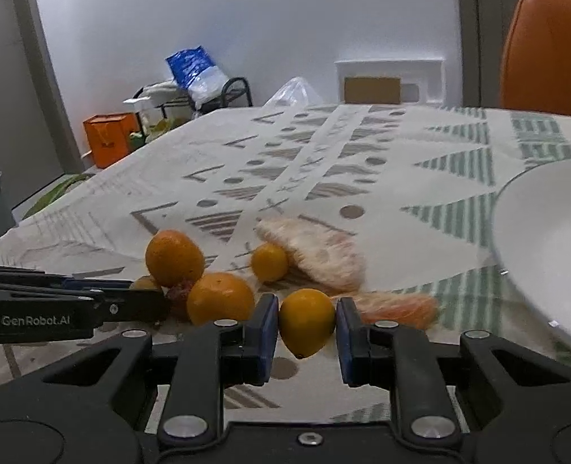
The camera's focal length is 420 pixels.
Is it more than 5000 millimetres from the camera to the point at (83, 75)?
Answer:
no
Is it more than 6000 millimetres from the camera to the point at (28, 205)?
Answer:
no
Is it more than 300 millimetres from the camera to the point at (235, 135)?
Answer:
yes
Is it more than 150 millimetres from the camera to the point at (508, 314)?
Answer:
yes
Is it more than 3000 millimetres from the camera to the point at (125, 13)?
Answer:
no
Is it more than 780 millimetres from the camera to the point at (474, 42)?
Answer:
yes
